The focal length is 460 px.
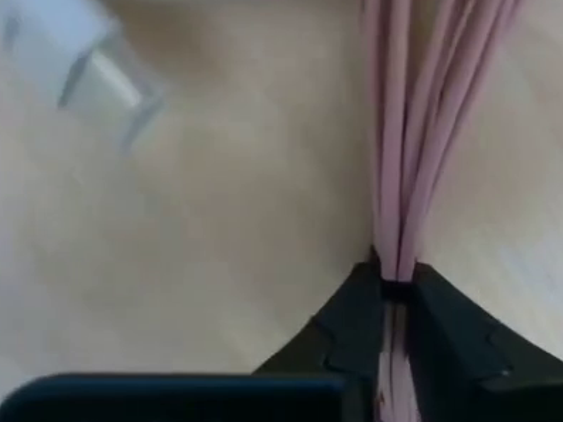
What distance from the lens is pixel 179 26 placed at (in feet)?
0.311

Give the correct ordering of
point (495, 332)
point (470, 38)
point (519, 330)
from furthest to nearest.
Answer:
point (519, 330)
point (470, 38)
point (495, 332)

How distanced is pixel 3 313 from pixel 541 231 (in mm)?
133

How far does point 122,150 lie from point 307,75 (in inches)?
1.71

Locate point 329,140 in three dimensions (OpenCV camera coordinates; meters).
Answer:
(0.011, -0.015, 0.100)

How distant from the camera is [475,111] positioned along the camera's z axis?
0.095m

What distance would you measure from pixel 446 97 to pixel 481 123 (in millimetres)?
11

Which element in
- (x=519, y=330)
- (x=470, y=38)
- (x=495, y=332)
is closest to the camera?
(x=495, y=332)

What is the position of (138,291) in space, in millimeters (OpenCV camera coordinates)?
(-34, 19, 118)

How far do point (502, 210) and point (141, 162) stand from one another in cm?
8.3

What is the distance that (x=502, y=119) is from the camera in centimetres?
9.5

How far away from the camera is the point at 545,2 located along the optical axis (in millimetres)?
86

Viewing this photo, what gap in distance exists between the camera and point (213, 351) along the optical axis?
0.123m

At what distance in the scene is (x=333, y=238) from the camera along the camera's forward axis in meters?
0.108

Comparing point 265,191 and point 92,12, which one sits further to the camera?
point 265,191

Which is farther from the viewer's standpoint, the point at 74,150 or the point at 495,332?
the point at 74,150

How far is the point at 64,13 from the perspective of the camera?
0.080 metres

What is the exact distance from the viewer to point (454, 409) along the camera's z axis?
6.4 cm

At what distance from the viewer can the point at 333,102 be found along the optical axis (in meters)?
0.097

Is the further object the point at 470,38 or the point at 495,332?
the point at 470,38

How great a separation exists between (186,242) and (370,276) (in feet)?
0.146

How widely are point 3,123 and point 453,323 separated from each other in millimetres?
99

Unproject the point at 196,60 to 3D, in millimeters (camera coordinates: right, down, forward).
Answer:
(-17, -31, 97)
